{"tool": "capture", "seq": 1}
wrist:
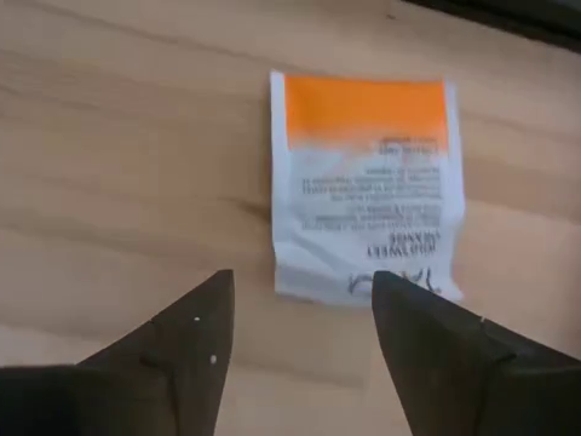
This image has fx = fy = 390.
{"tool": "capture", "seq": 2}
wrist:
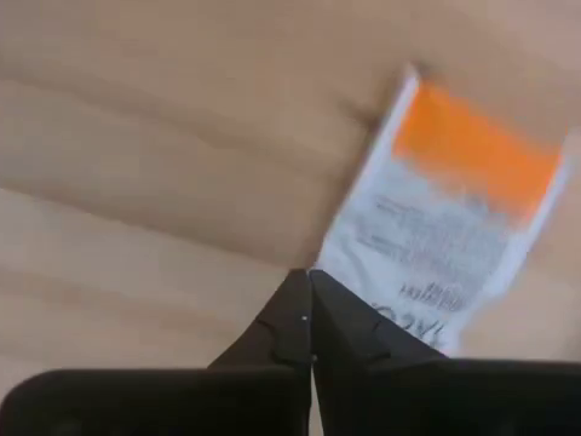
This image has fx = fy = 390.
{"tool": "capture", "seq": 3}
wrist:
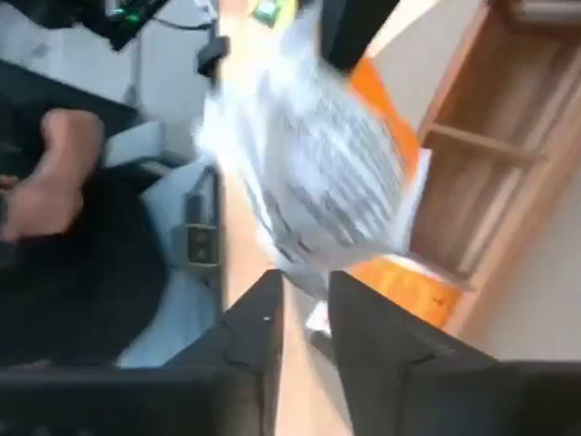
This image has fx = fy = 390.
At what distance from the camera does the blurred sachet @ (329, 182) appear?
About 111 mm from the camera.
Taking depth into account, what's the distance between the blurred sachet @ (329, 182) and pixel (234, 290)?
About 323 mm.
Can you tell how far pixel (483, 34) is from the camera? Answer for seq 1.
It's about 144 mm away.
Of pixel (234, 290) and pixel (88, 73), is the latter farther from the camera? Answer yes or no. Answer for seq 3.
Yes
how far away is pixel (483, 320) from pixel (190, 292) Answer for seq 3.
approx 565 mm
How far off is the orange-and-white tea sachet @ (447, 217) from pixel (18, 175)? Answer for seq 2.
Approximately 129 mm.
